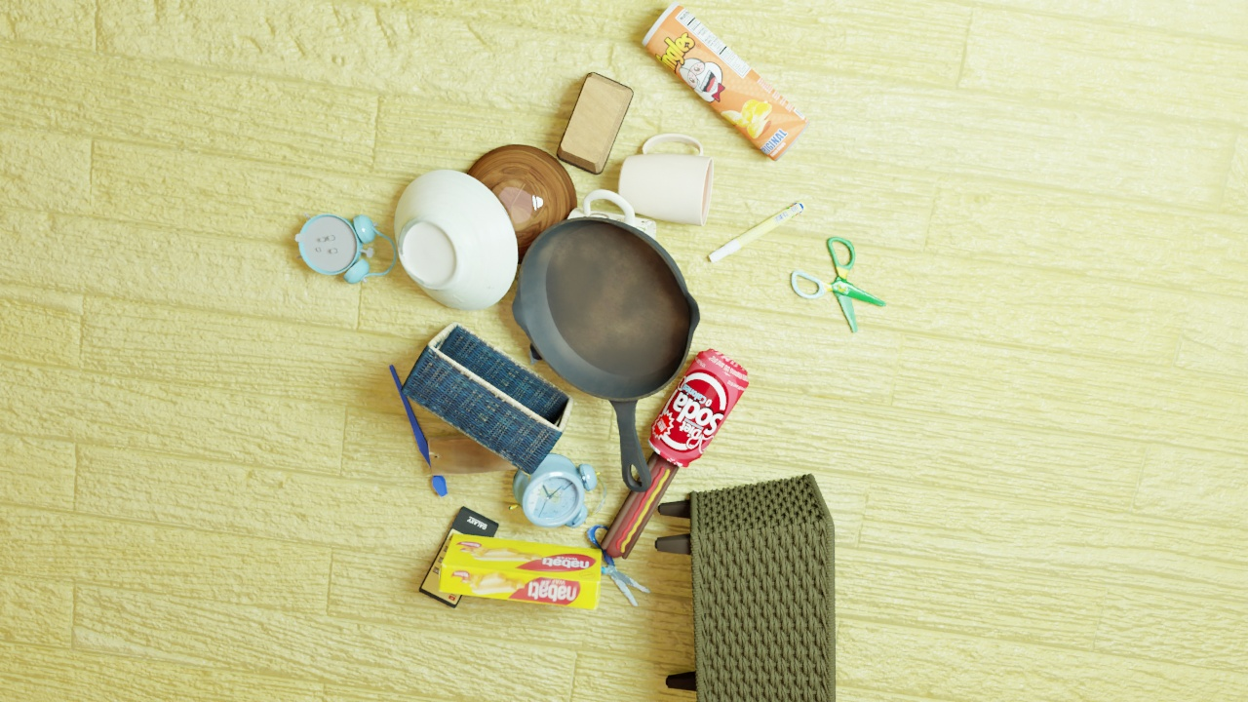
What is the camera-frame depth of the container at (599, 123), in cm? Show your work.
Edge pixels: (612, 79), (577, 167)
Actual size parallel to the image plane ≈ 11.3 cm
Size in the image = √((612 - 577)² + (167 - 79)²) = 95 px
Focal length ≈ 890 px
Depth = focal length × actual size / size in the image = 890 × 11.3 / 95 = 105.9 cm
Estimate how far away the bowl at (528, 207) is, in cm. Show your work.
Edge pixels: (509, 145), (519, 262)
Actual size parallel to the image plane ≈ 14.2 cm
Size in the image = √((519 - 509)² + (262 - 145)²) = 117 px
Depth = focal length × actual size / size in the image = 890 × 14.2 / 117 = 108.0 cm
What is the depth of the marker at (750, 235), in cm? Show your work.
Edge pixels: (709, 260), (803, 204)
Actual size parallel to the image plane ≈ 13.7 cm
Size in the image = √((803 - 709)² + (260 - 204)²) = 109 px
Depth = focal length × actual size / size in the image = 890 × 13.7 / 109 = 111.9 cm
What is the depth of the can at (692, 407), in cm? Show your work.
Edge pixels: (730, 358), (665, 460)
Actual size parallel to the image plane ≈ 15.2 cm
Size in the image = √((730 - 665)² + (460 - 358)²) = 121 px
Depth = focal length × actual size / size in the image = 890 × 15.2 / 121 = 111.8 cm
